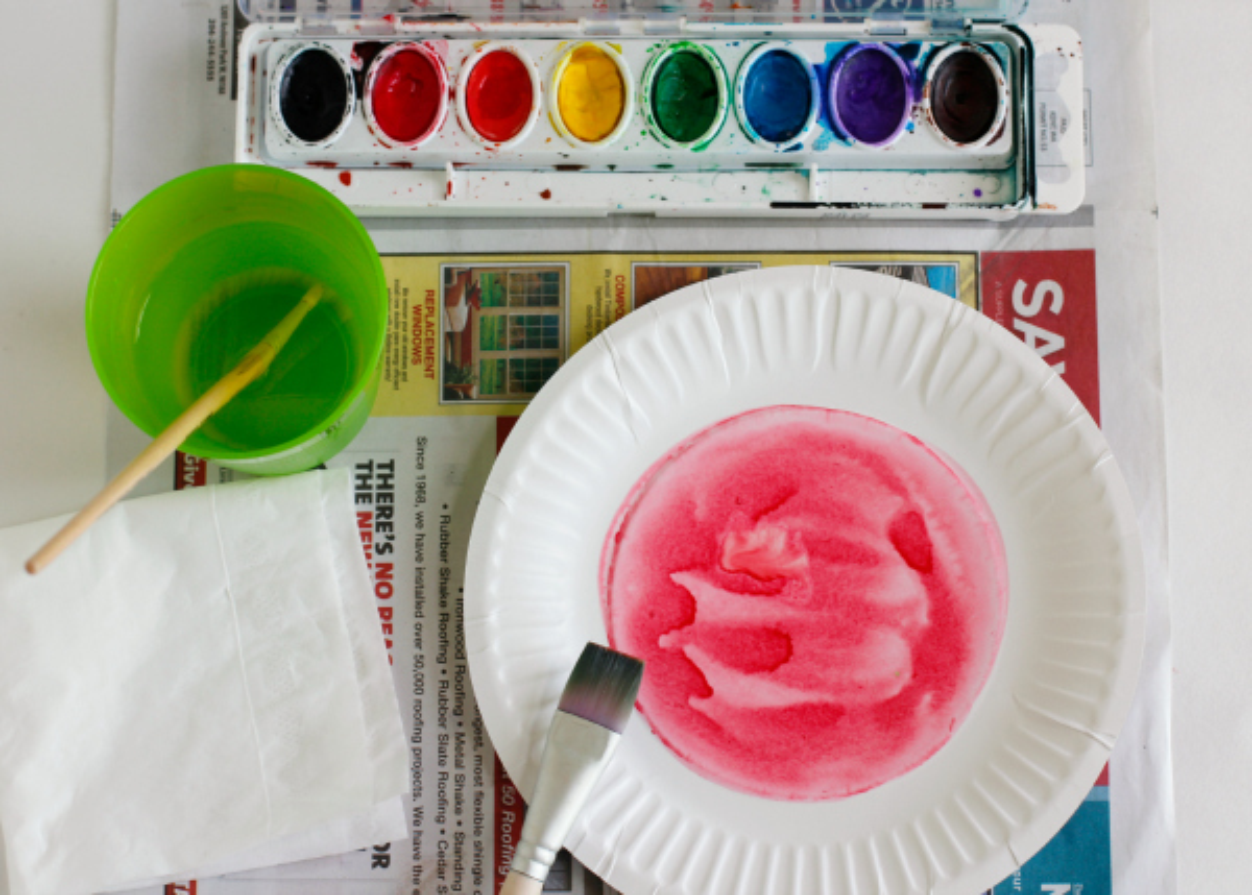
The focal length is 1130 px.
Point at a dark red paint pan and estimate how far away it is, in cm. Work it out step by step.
Pixel: (405, 94)
Endpoints: (401, 144), (412, 44)
Span in the image = √((412 - 401)² + (144 - 44)²) = 101 px
Physical span ≈ 2.6 cm
Depth = focal length × physical span / span in the image = 1130 × 2.6 / 101 = 29.1 cm
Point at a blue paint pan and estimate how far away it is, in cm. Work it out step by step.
Pixel: (777, 97)
Endpoints: (771, 44), (781, 149)
Span in the image = √((781 - 771)² + (149 - 44)²) = 105 px
Physical span ≈ 2.8 cm
Depth = focal length × physical span / span in the image = 1130 × 2.8 / 105 = 30.1 cm
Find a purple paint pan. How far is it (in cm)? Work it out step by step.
Pixel: (871, 94)
Endpoints: (867, 44), (875, 147)
Span in the image = √((875 - 867)² + (147 - 44)²) = 103 px
Physical span ≈ 2.7 cm
Depth = focal length × physical span / span in the image = 1130 × 2.7 / 103 = 29.6 cm
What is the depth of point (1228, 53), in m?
0.311
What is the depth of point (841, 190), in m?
0.296
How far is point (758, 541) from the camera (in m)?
0.291
